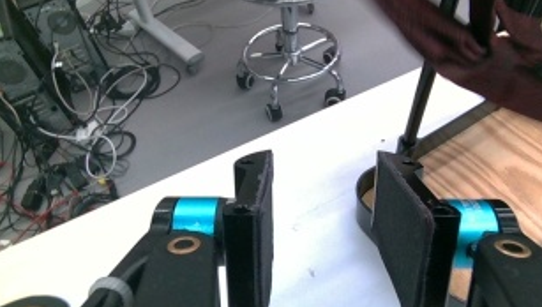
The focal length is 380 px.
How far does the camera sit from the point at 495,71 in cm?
17.0

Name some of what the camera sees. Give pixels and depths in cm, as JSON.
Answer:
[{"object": "tray", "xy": [532, 166], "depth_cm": 24.6}, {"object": "strap", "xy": [512, 67], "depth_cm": 16.9}]

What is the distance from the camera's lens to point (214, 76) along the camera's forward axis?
1446mm

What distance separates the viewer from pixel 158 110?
1.351 m

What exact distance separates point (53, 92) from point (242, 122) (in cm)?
59.9

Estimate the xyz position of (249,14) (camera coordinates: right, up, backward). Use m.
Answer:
(-0.093, 0.617, -1.725)

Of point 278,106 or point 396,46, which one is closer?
point 278,106

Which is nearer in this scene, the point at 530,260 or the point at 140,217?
the point at 530,260

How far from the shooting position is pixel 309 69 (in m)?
1.368

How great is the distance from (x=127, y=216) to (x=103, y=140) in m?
1.067

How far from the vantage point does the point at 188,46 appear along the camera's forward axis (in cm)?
146.5

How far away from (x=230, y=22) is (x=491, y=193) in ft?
5.279

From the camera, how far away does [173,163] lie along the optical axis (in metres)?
1.182

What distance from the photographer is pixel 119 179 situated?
116.4 cm

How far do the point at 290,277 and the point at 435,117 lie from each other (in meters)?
0.179

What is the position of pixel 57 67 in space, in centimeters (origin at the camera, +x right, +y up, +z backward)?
(-69.1, 27.7, -126.8)

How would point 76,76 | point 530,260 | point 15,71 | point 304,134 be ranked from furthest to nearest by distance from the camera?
point 76,76 → point 15,71 → point 304,134 → point 530,260

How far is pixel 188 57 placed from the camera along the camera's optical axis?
142.0 centimetres
